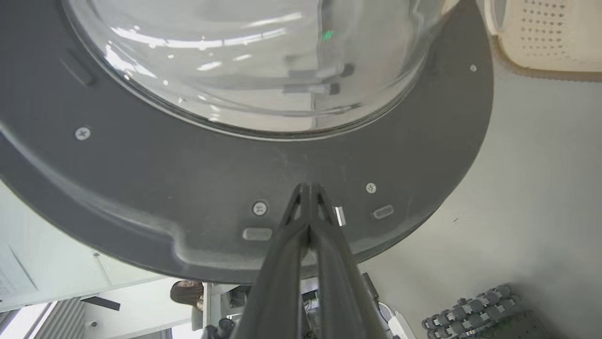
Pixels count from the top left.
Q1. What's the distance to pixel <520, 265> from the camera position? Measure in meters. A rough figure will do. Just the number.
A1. 0.38

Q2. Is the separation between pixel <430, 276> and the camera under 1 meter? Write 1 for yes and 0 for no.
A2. 1

